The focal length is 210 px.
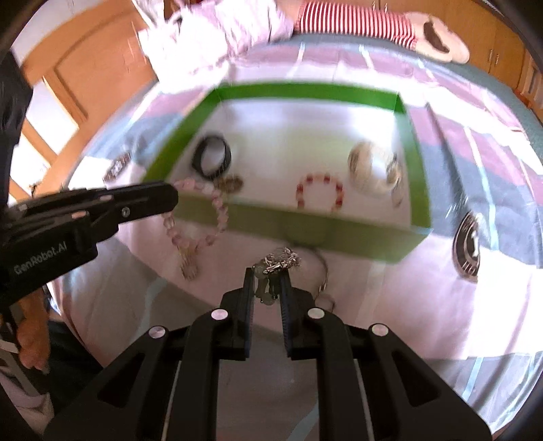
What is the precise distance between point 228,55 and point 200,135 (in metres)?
0.474

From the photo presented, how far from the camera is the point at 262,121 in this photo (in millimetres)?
310

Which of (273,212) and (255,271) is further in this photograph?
(273,212)

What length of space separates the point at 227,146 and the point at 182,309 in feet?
0.683

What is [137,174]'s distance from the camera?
0.315 metres

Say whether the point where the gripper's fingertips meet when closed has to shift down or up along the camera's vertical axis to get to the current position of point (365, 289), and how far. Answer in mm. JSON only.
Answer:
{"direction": "down", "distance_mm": 27}

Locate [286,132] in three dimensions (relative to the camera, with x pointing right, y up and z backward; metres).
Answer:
(0.027, 0.131, -0.288)

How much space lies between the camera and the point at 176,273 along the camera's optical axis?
21.6 cm

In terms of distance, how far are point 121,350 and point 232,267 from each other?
0.192 meters

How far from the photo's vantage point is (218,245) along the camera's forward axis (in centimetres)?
22.3

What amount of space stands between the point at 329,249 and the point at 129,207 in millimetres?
167

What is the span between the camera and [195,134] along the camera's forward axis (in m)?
0.267

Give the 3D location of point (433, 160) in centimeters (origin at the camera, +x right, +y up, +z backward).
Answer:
(23.5, 8.6, -21.9)

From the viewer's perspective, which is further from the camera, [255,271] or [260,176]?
[260,176]

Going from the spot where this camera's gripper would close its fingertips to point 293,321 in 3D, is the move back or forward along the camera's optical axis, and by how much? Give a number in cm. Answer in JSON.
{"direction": "back", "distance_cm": 5.3}

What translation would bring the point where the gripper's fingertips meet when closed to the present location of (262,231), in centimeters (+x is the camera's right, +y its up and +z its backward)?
(-0.6, 2.7, -6.7)

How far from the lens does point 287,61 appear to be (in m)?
0.438

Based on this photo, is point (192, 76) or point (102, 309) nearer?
point (102, 309)

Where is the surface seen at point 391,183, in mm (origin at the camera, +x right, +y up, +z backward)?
(136, 42, -198)

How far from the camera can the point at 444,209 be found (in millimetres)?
186

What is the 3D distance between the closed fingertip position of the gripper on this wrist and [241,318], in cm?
5.1

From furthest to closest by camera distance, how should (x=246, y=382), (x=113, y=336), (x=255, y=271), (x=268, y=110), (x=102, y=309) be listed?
1. (x=268, y=110)
2. (x=102, y=309)
3. (x=113, y=336)
4. (x=246, y=382)
5. (x=255, y=271)

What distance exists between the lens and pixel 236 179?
0.256 m

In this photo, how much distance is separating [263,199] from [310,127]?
140mm

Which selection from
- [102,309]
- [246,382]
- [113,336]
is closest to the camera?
[246,382]

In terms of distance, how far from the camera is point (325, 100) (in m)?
0.249
